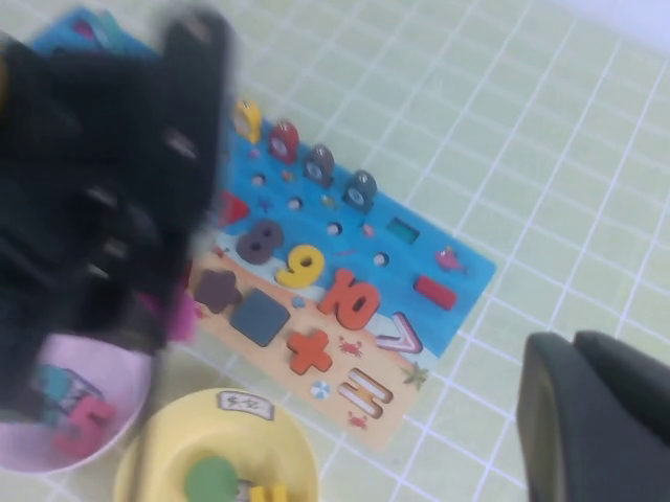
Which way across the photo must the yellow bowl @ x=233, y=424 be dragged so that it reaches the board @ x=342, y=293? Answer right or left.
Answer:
Right
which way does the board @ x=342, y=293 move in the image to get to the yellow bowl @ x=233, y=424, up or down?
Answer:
Down
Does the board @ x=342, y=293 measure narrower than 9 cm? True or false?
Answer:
False
